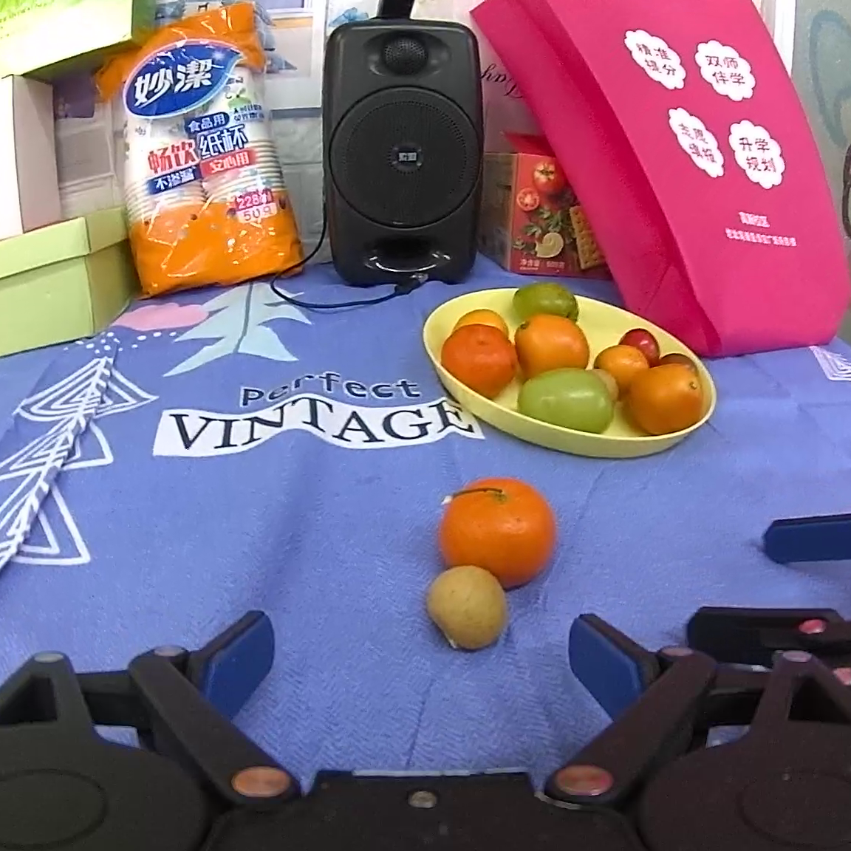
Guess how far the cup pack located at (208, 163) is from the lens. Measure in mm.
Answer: 374 mm
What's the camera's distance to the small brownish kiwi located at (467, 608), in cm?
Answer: 16.5 cm
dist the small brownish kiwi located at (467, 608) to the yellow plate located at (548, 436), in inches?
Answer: 4.9 in
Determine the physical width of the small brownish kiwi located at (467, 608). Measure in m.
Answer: 0.024 m
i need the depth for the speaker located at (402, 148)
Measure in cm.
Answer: 36.7 cm
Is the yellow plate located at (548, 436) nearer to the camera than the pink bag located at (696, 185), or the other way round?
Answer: the yellow plate
